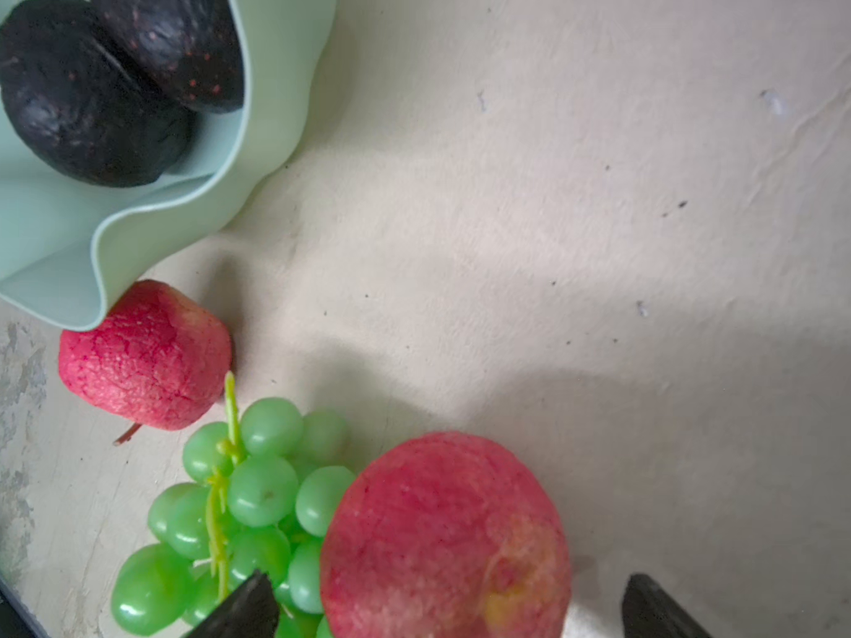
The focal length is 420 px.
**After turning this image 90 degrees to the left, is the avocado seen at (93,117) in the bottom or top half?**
Bottom.

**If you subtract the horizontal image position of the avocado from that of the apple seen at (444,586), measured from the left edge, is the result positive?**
Yes.

